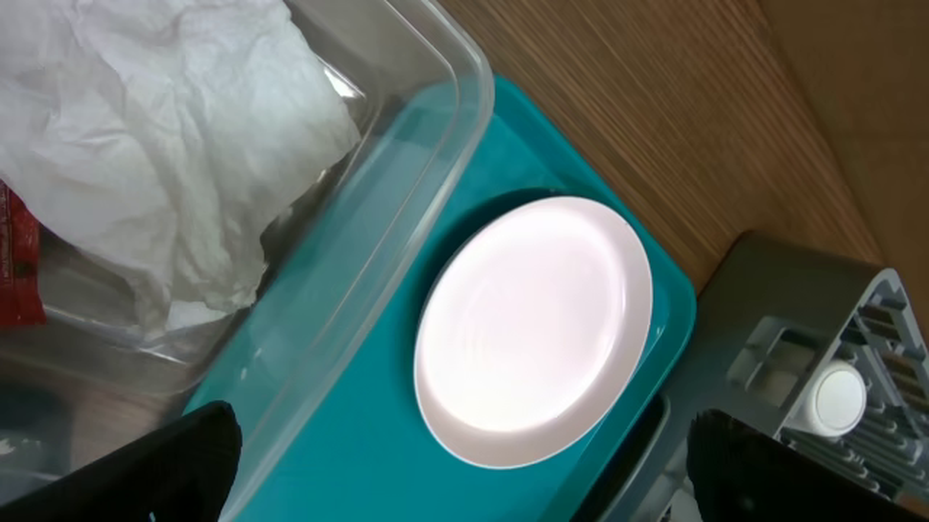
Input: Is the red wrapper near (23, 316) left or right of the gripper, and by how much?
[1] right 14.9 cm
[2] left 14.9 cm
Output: [2] left 14.9 cm
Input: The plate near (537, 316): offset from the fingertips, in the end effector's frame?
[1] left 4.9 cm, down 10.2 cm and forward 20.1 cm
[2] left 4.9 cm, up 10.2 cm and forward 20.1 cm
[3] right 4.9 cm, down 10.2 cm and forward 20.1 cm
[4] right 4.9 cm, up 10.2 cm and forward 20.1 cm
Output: [3] right 4.9 cm, down 10.2 cm and forward 20.1 cm
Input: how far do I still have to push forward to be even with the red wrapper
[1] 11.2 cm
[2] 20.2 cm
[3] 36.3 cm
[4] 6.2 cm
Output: [4] 6.2 cm
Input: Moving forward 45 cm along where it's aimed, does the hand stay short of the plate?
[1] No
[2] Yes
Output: [1] No
